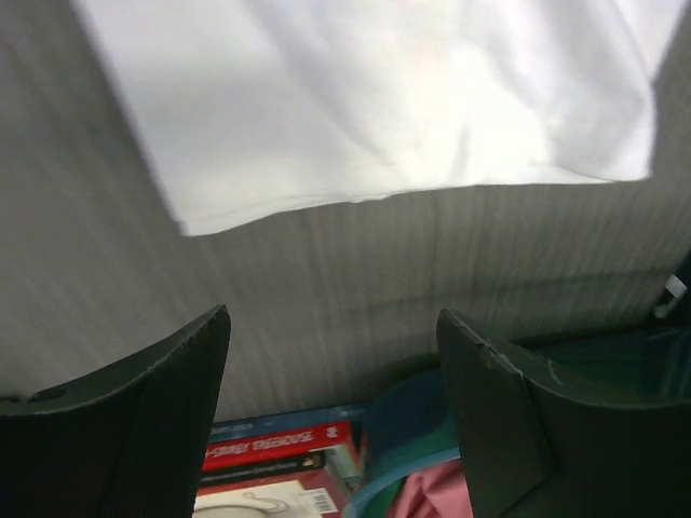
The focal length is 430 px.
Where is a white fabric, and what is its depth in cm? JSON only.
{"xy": [267, 107], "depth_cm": 16.7}
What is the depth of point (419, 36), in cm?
14.7
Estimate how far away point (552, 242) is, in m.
0.237
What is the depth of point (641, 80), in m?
0.149
